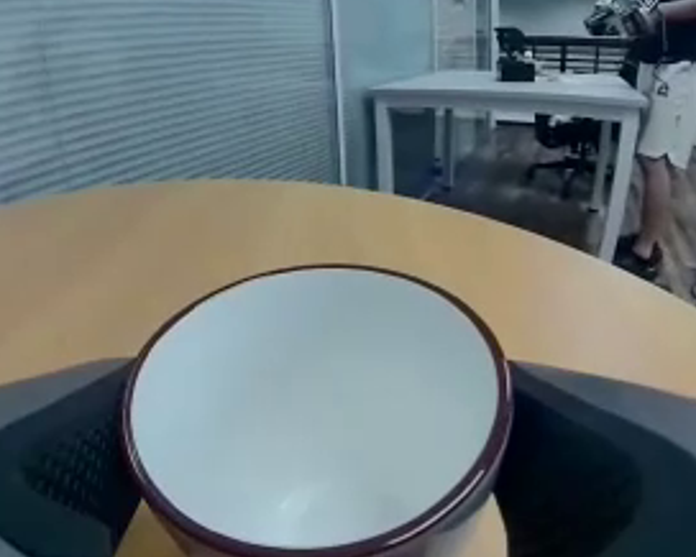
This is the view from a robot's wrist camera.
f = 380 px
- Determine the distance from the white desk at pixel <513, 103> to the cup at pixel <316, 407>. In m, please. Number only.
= 1.328
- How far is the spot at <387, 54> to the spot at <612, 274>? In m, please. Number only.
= 1.526
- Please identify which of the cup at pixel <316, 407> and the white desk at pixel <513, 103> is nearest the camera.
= cup
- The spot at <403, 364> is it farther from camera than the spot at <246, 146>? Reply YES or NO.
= NO
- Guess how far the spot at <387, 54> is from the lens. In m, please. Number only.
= 1.454
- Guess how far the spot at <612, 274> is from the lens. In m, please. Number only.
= 0.260
